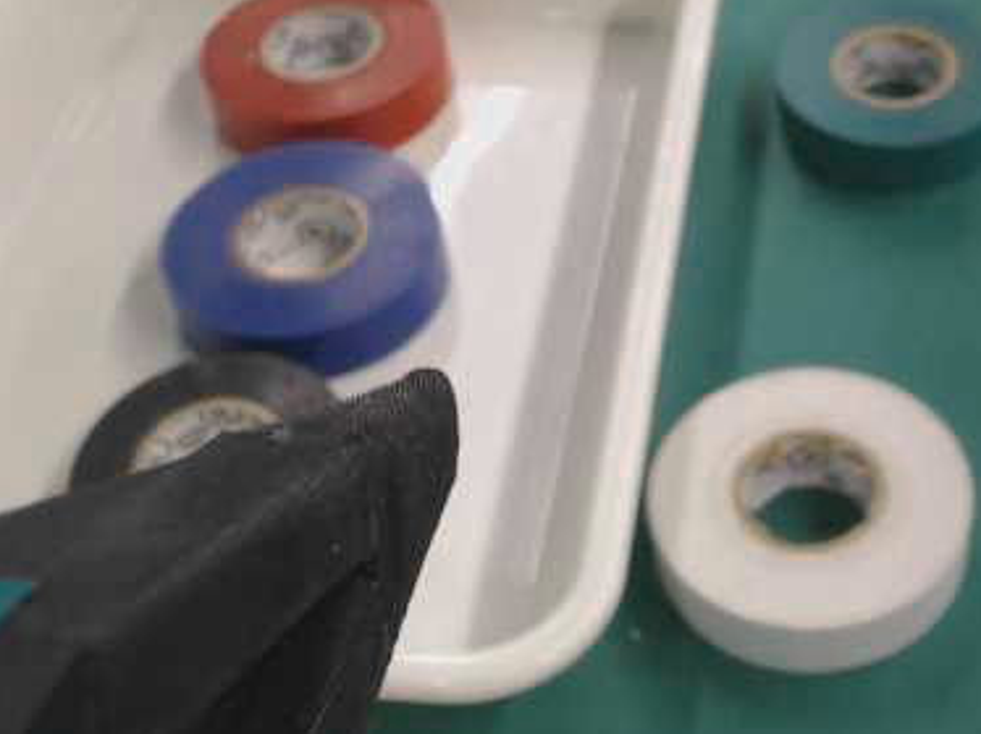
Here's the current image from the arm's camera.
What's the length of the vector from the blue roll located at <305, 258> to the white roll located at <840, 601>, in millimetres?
Approximately 187 millimetres.

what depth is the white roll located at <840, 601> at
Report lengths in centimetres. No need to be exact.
Approximately 37 centimetres.

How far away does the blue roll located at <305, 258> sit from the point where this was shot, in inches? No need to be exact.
Approximately 18 inches.

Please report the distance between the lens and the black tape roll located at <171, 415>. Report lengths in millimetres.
Approximately 411 millimetres.

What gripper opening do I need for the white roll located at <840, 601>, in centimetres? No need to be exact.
Approximately 7 centimetres.

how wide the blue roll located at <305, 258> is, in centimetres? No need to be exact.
Approximately 7 centimetres.

